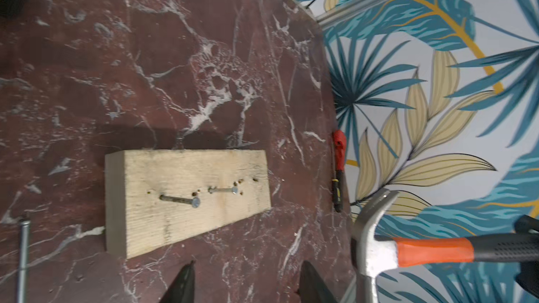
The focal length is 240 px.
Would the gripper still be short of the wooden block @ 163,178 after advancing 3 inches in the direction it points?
Yes
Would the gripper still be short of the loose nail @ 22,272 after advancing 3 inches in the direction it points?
No
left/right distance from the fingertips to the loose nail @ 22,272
Left by 6.1 inches
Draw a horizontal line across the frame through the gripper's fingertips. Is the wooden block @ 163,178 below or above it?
Above
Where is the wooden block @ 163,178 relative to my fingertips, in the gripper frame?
Left by 2.9 inches; down by 1.7 inches; forward by 4.5 inches
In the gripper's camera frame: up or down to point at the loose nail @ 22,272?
Down
